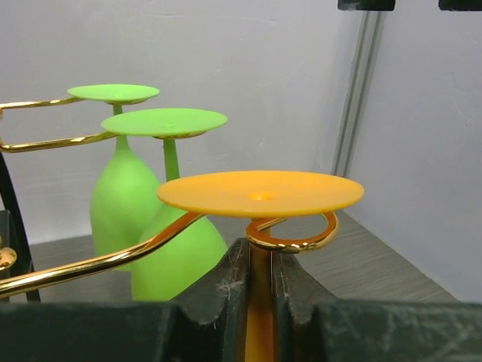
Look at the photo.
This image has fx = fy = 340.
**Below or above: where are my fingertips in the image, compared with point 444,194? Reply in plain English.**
The fingertips appear below point 444,194 in the image.

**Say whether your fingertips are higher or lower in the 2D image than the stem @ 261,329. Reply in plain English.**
In the 2D image, the fingertips appear higher than the stem @ 261,329.

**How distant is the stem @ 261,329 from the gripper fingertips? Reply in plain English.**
From the fingertips, the distance to the stem @ 261,329 comes to 4.3cm.

